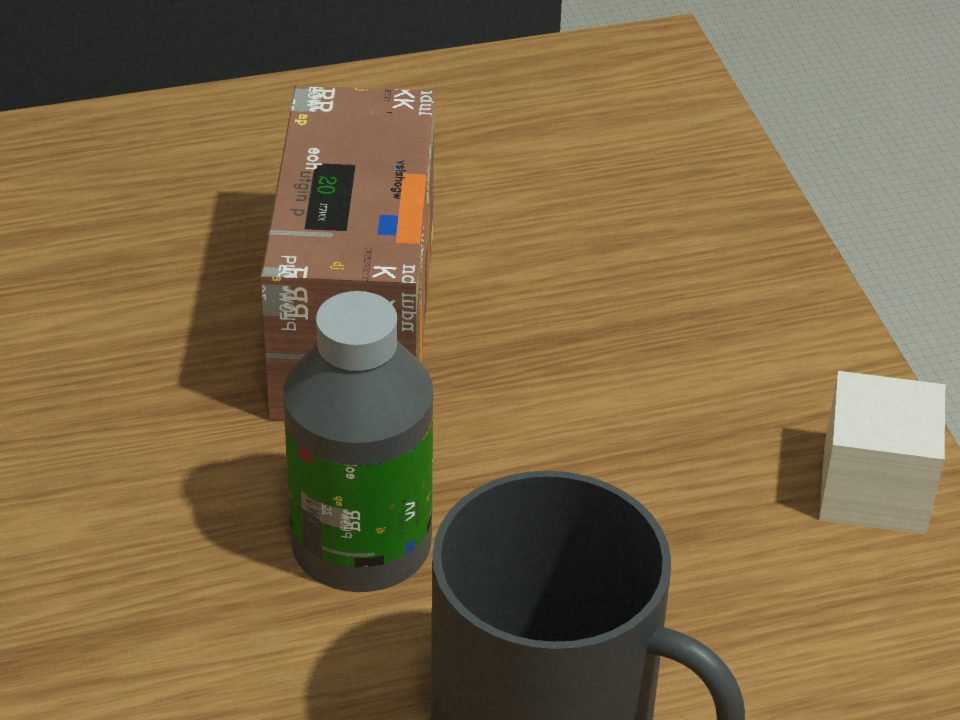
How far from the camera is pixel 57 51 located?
138.6 centimetres

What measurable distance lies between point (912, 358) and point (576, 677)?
4.342 ft

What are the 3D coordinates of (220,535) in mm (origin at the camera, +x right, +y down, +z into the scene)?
(-106, 72, 898)

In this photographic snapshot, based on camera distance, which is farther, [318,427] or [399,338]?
[399,338]

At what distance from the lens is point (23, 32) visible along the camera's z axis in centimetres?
137.0

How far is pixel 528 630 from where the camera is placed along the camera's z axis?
84.3cm

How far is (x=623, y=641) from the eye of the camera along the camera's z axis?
737 mm

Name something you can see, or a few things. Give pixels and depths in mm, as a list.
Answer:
- block (883, 452): 880 mm
- box (348, 217): 919 mm

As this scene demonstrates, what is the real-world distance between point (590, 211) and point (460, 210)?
63mm

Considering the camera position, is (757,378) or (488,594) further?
(757,378)

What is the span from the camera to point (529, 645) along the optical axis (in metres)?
0.728

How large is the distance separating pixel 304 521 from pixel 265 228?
8.76 inches

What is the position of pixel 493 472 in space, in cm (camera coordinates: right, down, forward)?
(0.6, 4.8, 92.8)

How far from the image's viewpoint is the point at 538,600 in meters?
0.831

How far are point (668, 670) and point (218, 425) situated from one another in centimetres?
22.7

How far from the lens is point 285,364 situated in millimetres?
924

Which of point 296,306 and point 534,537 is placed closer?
point 534,537

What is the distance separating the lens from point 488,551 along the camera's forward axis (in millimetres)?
803
